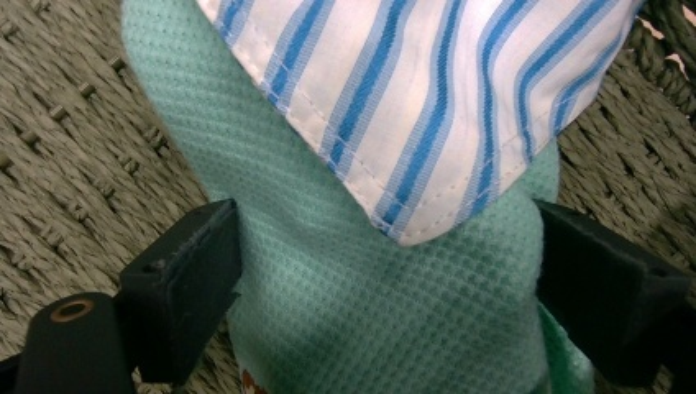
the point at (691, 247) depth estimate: 4.3 in
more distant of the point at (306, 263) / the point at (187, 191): the point at (187, 191)
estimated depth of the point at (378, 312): 2.9 in
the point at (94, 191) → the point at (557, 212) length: 4.8 in
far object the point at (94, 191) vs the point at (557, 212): the point at (94, 191)
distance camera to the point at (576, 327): 3.0 in
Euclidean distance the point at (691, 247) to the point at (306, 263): 4.7 in
